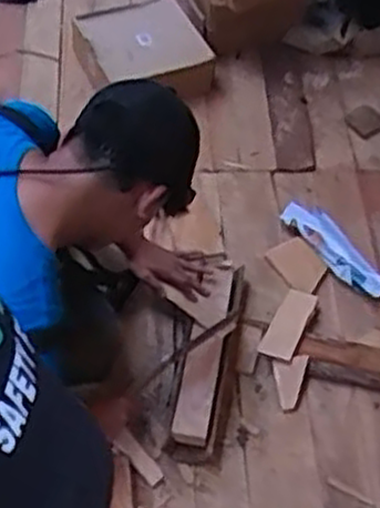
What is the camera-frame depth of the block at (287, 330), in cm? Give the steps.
Edges: (304, 292), (272, 358)
Real size across the view: about 13.9 cm
Apparent size = sqrt((304 - 272)^2 + (358 - 292)^2) = 73 px
Focal length: about 830 px
Distance from the camera = focal length * real size / apparent size = 830 * 13.9 / 73 = 158.0 cm
